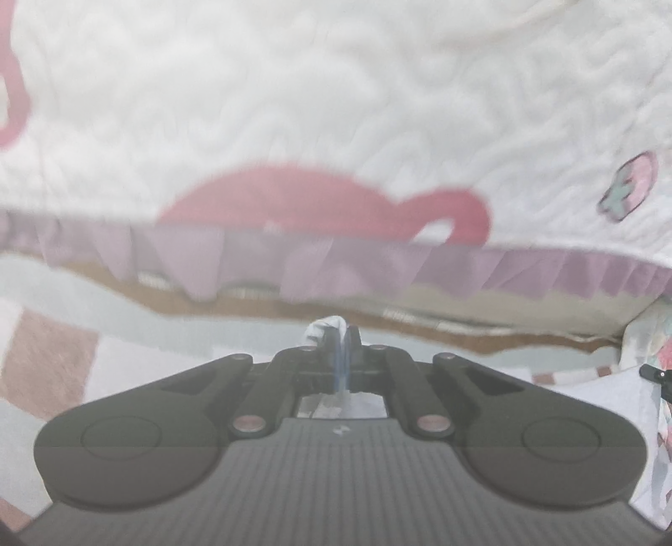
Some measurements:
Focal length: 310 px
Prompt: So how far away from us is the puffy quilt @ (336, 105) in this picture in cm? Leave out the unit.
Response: 14.3

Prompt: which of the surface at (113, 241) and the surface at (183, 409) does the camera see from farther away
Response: surface at (113, 241)

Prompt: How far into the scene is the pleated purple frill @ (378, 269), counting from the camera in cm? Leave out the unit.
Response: 20.3

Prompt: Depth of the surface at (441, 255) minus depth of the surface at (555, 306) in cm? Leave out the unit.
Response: -3.7

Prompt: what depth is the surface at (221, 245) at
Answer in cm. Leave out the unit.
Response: 18.3

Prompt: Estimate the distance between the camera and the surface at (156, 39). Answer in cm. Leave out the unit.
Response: 11.7

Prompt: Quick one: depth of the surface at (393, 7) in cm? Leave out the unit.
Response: 10.6

